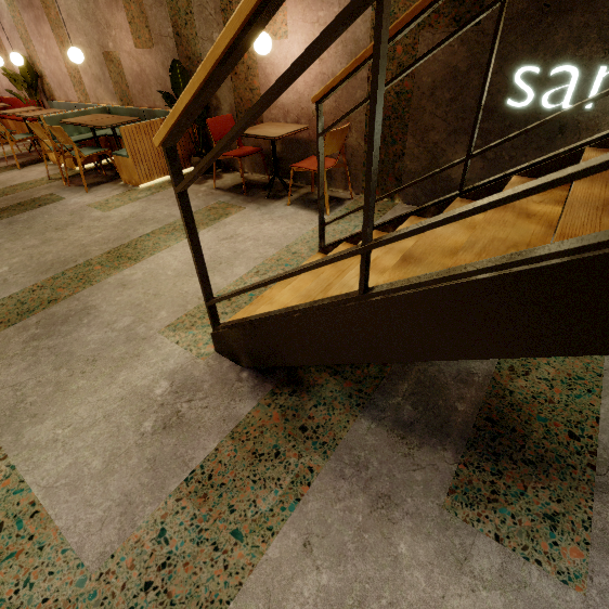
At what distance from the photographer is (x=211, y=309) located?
6.82 ft

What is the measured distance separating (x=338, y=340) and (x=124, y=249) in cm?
290

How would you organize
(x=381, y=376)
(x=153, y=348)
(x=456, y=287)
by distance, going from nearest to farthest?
(x=456, y=287) → (x=381, y=376) → (x=153, y=348)

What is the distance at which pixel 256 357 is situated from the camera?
1967 millimetres

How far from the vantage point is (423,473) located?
62.8 inches

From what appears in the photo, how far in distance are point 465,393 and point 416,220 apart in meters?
1.07

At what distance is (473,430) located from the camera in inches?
68.9

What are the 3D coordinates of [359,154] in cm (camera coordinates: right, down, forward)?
(64, -176, 405)

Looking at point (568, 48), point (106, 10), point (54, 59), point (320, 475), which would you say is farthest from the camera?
point (54, 59)

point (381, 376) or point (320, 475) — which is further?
point (381, 376)

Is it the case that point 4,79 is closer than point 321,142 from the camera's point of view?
No

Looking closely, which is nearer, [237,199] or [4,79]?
[237,199]

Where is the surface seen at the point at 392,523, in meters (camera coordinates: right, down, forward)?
(0.36, 0.90, 1.44)

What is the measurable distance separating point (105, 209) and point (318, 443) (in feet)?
13.6

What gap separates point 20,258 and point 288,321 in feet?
11.0

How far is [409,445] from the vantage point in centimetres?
170

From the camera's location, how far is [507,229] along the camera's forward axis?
1.34 metres

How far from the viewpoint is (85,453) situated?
174 centimetres

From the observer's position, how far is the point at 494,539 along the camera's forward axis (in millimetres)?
1382

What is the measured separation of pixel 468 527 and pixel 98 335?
96.8 inches

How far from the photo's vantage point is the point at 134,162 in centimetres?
479

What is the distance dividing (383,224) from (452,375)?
1098mm

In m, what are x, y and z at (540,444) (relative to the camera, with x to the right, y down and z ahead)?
(1.12, 0.67, 1.68)
